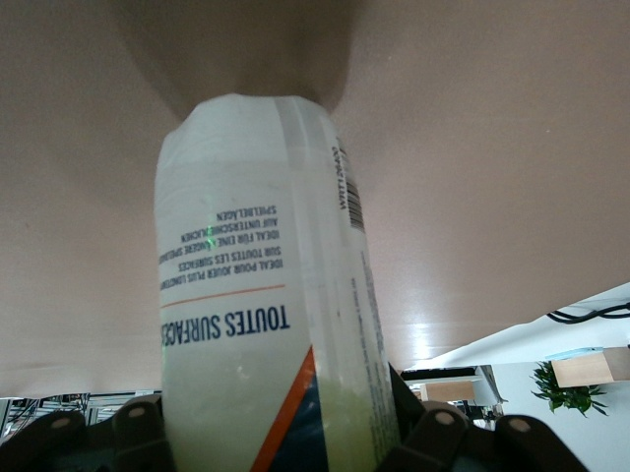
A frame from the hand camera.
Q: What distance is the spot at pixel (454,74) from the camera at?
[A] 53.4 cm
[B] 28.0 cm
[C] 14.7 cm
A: [C]
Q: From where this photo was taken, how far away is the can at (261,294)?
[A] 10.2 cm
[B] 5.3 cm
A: [A]
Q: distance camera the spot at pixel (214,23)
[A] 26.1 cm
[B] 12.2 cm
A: [B]
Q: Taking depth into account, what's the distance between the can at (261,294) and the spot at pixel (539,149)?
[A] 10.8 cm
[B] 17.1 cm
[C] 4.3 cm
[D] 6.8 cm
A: [B]
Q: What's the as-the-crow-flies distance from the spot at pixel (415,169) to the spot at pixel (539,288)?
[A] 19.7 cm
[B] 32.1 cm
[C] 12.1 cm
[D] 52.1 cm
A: [B]
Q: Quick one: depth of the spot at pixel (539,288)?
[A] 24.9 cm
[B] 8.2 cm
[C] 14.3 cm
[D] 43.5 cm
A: [D]
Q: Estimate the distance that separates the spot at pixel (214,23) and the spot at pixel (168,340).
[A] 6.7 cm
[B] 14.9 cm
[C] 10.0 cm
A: [C]
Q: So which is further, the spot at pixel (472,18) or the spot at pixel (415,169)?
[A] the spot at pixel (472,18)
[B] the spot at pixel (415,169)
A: [B]
